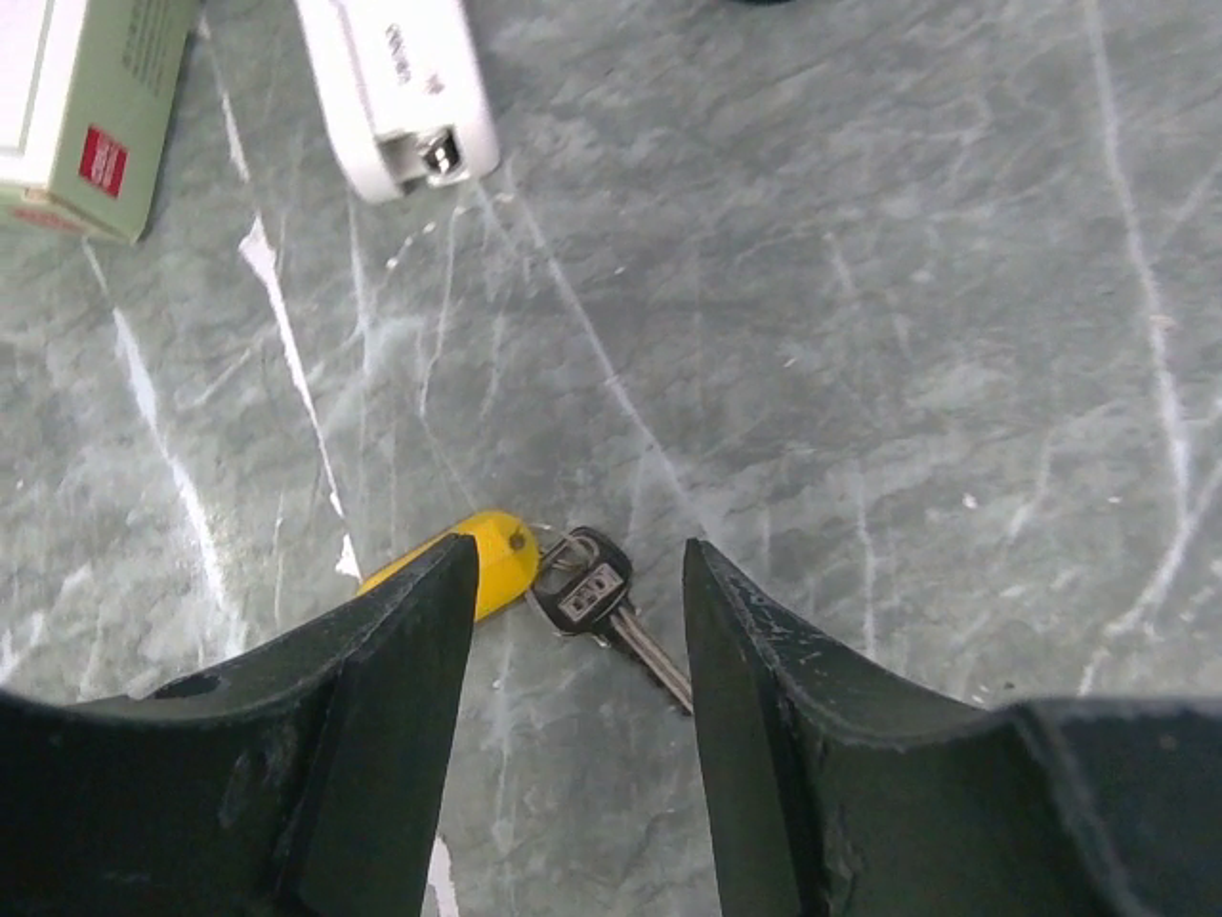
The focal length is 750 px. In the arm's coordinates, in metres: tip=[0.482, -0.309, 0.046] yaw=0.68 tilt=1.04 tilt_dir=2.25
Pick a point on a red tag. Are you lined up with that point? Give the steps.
Red tag: pixel (104, 157)
Going straight down, the gripper lands at: (616, 563)
Offset right in the picture ~ -0.120 m
Offset up in the picture ~ 0.095 m
Picture right, in the arm's axes = (cos(yaw), sin(yaw)) = (cos(0.68), sin(0.68)) = (0.778, 0.629)
Picture up, in the arm's axes = (-sin(yaw), cos(yaw)) = (-0.629, 0.778)
Move = offset right * picture right + offset up * picture up = -0.120 * (0.778, 0.629) + 0.095 * (-0.629, 0.778) = (-0.153, -0.002) m
Target = tip + move = (0.482, -0.309) + (-0.153, -0.002) = (0.329, -0.311) m
Length of the move = sqrt((-0.153)**2 + (-0.002)**2) = 0.153 m
Lined up (within 0.02 m)? 0.153 >= 0.02, so no
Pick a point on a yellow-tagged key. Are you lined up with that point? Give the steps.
Yellow-tagged key: pixel (506, 545)
Going straight down, the gripper lands at: (616, 563)
Offset right in the picture ~ -0.025 m
Offset up in the picture ~ 0.004 m
Picture right, in the arm's axes = (cos(yaw), sin(yaw)) = (cos(0.68), sin(0.68)) = (0.778, 0.629)
Picture up, in the arm's axes = (-sin(yaw), cos(yaw)) = (-0.629, 0.778)
Move = offset right * picture right + offset up * picture up = -0.025 * (0.778, 0.629) + 0.004 * (-0.629, 0.778) = (-0.022, -0.013) m
Target = tip + move = (0.482, -0.309) + (-0.022, -0.013) = (0.460, -0.322) m
Length of the move = sqrt((-0.022)**2 + (-0.013)**2) = 0.026 m
Lined up (within 0.02 m)? 0.026 >= 0.02, so no
